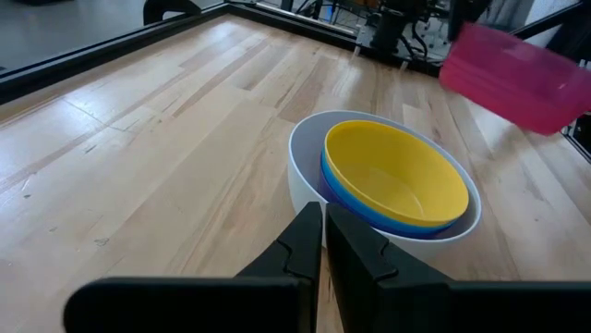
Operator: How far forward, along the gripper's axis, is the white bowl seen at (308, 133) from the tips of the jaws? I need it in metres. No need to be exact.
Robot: 0.17 metres
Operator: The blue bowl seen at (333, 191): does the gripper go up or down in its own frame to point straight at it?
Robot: down
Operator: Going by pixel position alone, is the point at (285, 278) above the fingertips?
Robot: no
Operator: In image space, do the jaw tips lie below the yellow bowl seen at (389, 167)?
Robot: yes
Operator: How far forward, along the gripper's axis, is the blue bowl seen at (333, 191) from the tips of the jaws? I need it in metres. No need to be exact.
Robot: 0.10 metres
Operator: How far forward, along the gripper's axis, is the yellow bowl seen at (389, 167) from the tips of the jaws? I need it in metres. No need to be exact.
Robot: 0.19 metres
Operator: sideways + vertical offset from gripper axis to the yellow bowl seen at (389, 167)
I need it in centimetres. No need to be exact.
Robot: right 8 centimetres and down 4 centimetres
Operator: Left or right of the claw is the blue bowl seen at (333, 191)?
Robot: right
